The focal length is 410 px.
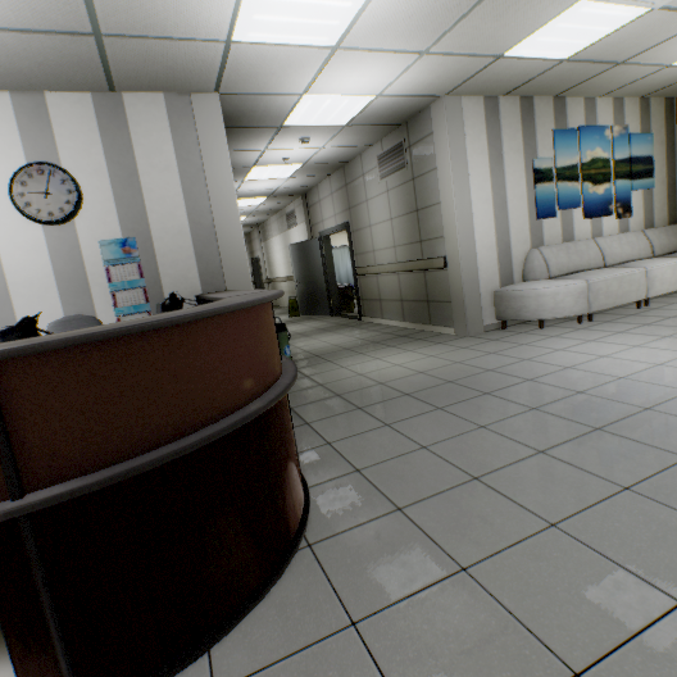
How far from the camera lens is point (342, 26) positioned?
3.45 metres

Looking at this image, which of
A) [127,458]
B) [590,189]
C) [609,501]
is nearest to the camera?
[127,458]

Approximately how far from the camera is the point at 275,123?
215 inches

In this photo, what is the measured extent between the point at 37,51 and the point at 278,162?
4.53 meters

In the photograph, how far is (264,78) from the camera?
4161 millimetres

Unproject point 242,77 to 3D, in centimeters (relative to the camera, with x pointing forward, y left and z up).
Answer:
(406, 97, 264)

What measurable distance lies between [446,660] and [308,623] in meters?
0.51

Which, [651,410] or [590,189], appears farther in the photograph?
[590,189]

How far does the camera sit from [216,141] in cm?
436

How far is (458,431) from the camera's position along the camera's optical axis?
2.97 m

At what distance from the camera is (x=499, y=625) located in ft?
4.74

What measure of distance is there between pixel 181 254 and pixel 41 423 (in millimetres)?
3507

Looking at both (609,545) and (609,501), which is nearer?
(609,545)

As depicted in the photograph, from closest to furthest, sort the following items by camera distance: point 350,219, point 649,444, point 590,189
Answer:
1. point 649,444
2. point 590,189
3. point 350,219

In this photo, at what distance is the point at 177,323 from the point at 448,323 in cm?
551

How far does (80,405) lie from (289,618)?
3.63 feet

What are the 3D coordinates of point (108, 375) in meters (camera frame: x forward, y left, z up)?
(1.27, 0.72, -0.11)

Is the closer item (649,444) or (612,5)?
(649,444)

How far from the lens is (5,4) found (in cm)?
260

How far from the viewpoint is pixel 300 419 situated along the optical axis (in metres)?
3.65

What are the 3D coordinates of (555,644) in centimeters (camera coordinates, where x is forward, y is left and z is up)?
(135, -69, -98)

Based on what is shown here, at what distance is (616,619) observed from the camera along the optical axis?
1407mm

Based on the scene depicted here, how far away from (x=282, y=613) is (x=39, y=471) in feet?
3.40
